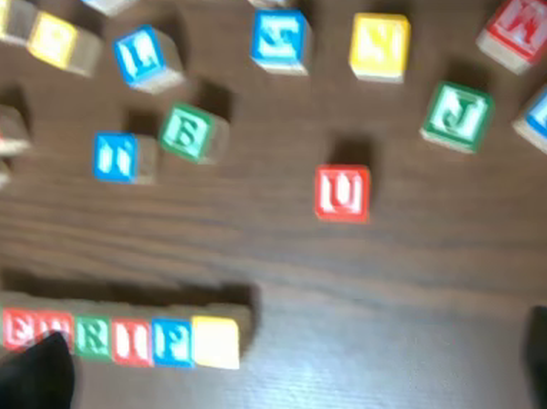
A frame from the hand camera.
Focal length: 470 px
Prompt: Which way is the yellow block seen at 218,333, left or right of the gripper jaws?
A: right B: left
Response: B

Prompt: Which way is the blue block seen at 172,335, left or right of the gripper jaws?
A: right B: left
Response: B

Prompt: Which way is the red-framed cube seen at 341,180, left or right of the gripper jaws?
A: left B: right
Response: B

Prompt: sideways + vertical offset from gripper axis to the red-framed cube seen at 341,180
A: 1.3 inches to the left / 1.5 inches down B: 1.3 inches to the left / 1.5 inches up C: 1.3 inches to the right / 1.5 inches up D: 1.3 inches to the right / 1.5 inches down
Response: D

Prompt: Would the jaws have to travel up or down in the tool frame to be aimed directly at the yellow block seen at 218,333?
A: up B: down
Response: B

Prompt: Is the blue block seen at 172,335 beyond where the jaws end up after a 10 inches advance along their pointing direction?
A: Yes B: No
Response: B

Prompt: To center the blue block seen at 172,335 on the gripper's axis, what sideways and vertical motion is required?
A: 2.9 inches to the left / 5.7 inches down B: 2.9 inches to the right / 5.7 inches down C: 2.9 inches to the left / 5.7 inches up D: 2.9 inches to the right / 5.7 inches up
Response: A

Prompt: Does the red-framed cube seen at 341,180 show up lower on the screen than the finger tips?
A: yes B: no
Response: B

